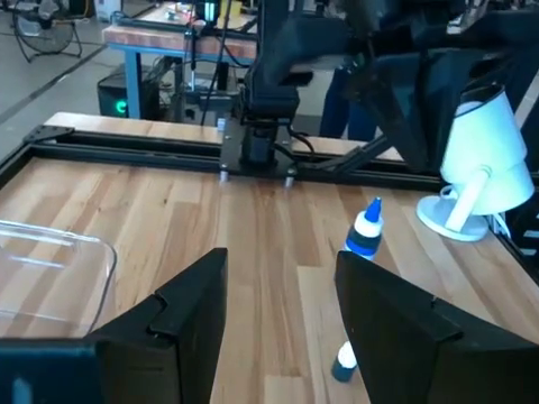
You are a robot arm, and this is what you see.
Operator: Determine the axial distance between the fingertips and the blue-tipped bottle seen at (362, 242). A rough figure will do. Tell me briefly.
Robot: 25 cm forward.
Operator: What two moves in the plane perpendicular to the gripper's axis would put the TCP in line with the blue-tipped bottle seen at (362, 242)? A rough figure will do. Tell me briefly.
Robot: You'd move 10 cm to the right and 11 cm down.
